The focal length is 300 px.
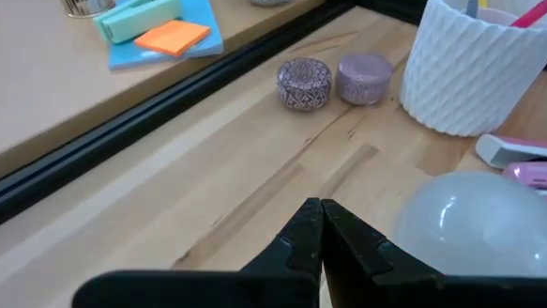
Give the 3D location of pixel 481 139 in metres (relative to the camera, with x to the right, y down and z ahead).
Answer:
(0.209, -0.015, 0.296)

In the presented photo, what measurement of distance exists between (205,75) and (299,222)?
0.327 m

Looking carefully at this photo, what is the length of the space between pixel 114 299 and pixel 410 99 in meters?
0.348

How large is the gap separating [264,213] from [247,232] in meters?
0.022

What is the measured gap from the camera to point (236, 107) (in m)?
0.361

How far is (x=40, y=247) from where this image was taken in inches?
9.89

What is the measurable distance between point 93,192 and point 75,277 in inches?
3.14

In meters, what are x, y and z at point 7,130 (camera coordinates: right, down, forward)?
(-0.287, -0.025, 0.336)

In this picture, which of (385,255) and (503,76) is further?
(503,76)

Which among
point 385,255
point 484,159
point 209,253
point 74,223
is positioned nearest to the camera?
point 385,255

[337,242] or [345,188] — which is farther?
[345,188]

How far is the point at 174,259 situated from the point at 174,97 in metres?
0.189

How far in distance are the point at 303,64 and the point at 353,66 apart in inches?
2.23

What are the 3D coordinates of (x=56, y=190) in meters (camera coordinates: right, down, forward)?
(-0.203, 0.034, 0.288)

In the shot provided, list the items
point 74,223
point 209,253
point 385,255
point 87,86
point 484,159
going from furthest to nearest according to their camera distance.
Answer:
point 87,86 → point 484,159 → point 74,223 → point 209,253 → point 385,255

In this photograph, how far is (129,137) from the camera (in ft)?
1.055

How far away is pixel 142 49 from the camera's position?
42.2 centimetres

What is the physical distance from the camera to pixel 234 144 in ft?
1.058

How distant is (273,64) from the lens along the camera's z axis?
0.419 metres

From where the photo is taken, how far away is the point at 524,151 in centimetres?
27.1

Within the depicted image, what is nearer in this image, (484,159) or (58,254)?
(58,254)

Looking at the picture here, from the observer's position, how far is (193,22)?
467mm

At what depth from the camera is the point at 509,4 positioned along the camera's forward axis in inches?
11.18
